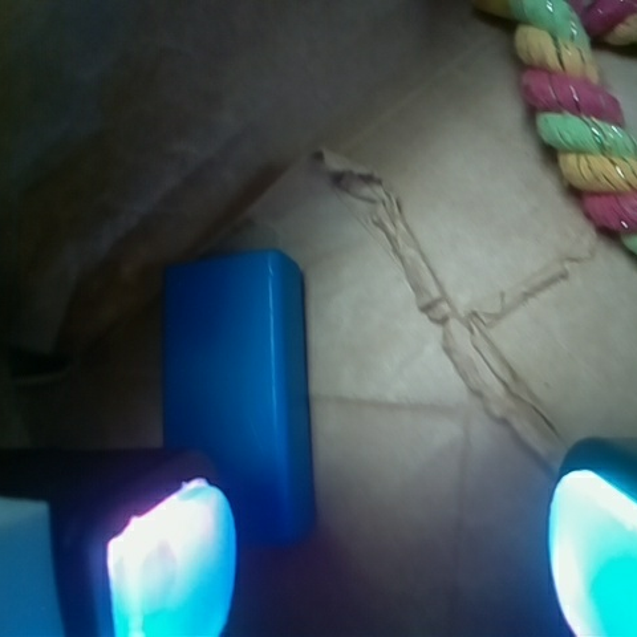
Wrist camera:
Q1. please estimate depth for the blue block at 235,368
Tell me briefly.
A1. The blue block at 235,368 has a depth from the camera of 10 cm.

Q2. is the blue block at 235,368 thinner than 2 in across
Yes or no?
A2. Yes

